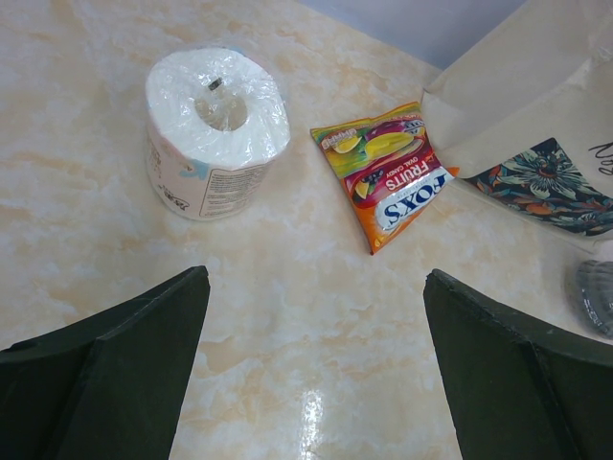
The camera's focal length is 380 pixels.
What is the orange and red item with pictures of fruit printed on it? A packet of candy
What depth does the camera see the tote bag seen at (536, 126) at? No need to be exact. 368 millimetres
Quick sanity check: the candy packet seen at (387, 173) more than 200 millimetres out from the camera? yes
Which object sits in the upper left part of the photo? A plastic-wrapped paper roll
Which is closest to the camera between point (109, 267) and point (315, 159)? point (109, 267)
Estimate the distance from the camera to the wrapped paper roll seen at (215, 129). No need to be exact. 264 millimetres
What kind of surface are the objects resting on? They are on a shiny, cream-coloured surface with a marble-like pattern.
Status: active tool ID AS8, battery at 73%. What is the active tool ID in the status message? The active tool ID is AS8.
